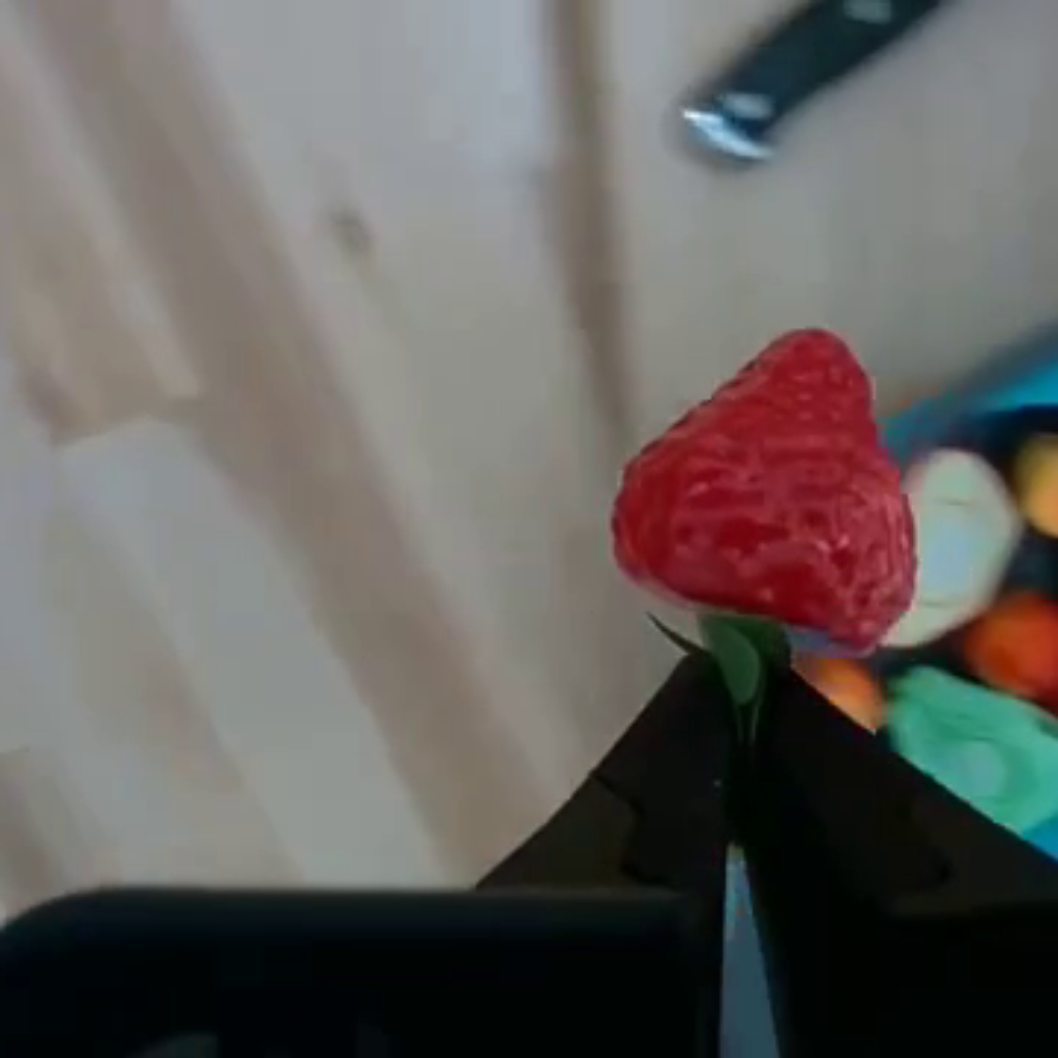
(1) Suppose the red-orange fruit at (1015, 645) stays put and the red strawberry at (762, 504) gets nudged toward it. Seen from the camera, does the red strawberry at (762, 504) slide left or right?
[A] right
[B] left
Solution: A
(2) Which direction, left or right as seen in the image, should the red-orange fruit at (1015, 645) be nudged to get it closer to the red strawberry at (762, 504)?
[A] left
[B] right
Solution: A
